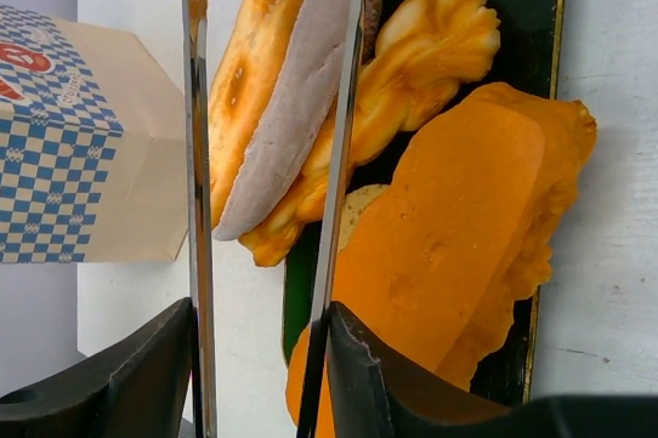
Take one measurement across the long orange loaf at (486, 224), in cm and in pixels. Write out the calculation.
Real span ≈ 8.2 cm
Edges: (399, 165), (549, 268)
Span in pixels = √((549 − 399)² + (268 − 165)²) = 182 px
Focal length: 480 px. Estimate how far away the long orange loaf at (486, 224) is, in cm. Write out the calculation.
Distance = focal length × real span / span in pixels = 480 × 8.2 / 182 = 21.6 cm
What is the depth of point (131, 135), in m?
0.405
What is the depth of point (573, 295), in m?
0.232
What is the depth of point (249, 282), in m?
0.434
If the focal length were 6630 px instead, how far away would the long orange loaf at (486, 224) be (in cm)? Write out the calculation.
Distance = focal length × real span / span in pixels = 6630 × 8.2 / 182 = 298.7 cm
